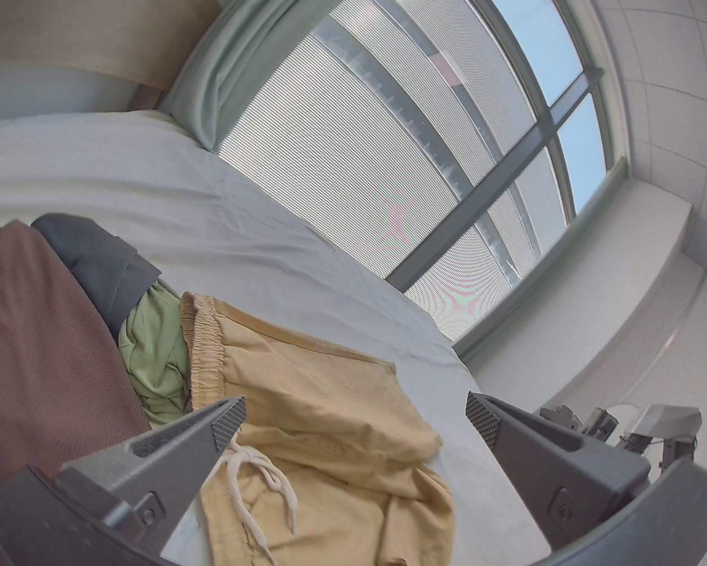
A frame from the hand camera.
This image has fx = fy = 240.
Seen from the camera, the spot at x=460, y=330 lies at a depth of 2.0 meters.
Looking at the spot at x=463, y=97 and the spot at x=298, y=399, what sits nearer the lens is the spot at x=298, y=399.
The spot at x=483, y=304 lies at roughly 1.9 meters from the camera.
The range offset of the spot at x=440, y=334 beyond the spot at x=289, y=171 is 0.4 meters.
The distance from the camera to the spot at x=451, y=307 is 1.8 meters.
